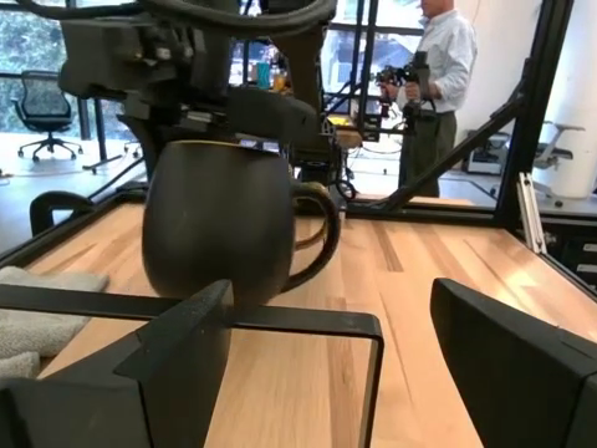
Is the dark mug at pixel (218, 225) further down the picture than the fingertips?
No.
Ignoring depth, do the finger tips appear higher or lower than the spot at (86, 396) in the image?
The finger tips are higher in the image.
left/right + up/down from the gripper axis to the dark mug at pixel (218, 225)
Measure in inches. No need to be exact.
It's 2 inches left and 1 inch down.
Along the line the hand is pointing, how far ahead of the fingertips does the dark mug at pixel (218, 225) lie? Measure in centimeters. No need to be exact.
13 centimeters.
